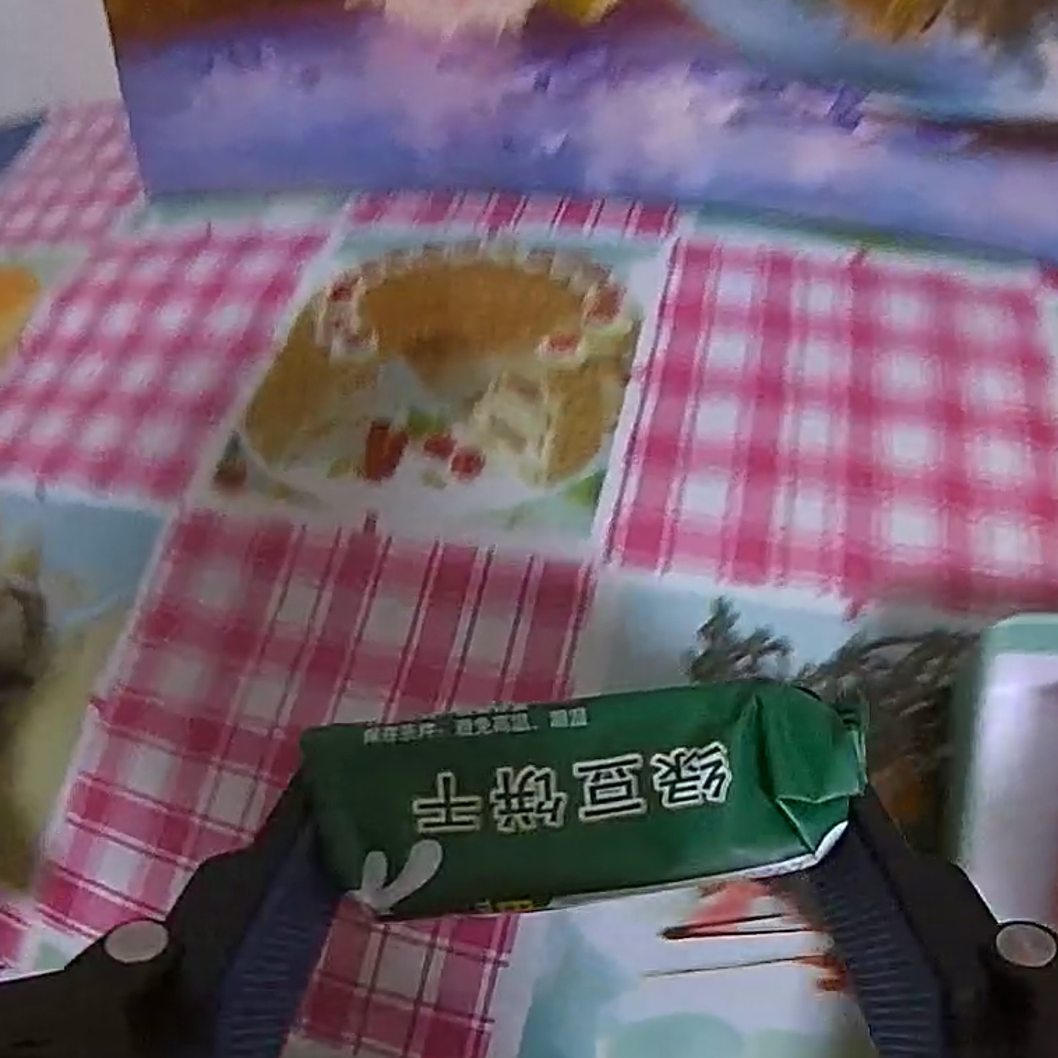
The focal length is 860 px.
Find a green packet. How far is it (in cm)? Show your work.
Position in the image: (521, 806)
Opposite edges: (576, 700), (598, 895)
Size in pixels = √((598 − 576)² + (895 − 700)²) = 196 px
Physical size ≈ 2.4 cm
Distance = focal length × physical size / size in pixels = 860 × 2.4 / 196 = 10.5 cm
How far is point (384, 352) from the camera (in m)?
0.254
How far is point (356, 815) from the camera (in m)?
0.102
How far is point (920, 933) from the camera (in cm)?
7.4
